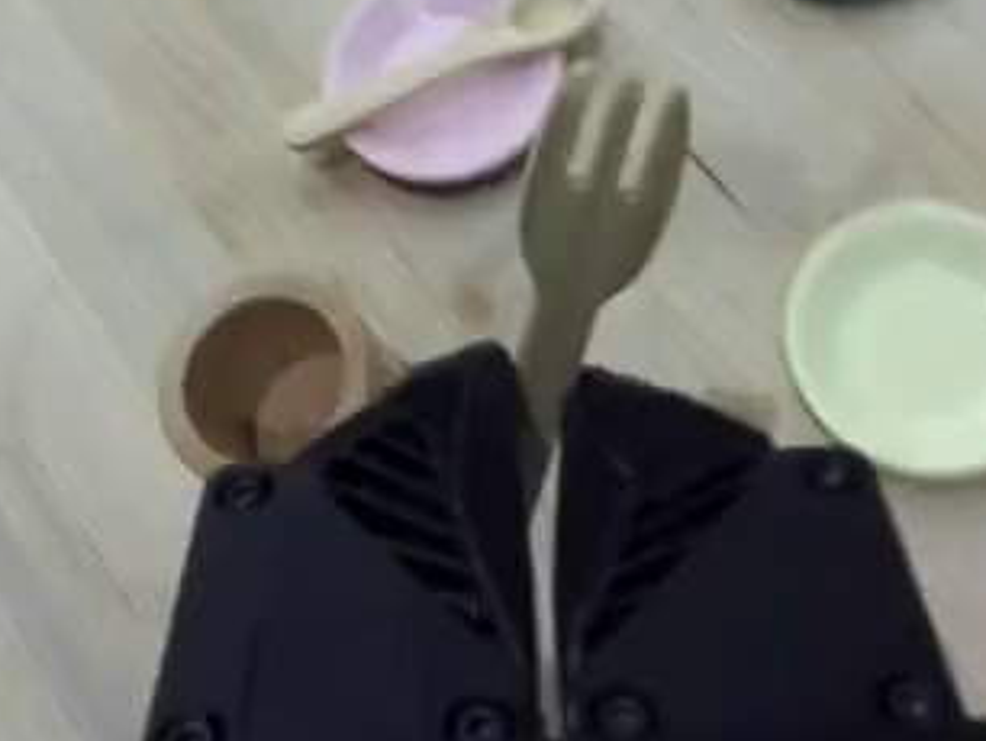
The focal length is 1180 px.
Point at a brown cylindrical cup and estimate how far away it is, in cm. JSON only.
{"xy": [281, 362], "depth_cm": 34.2}
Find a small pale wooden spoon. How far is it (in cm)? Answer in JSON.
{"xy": [549, 20], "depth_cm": 38.3}
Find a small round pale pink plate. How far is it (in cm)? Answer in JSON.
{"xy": [455, 133], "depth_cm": 38.0}
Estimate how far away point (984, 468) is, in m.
0.321
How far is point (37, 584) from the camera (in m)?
0.353
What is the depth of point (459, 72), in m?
0.379
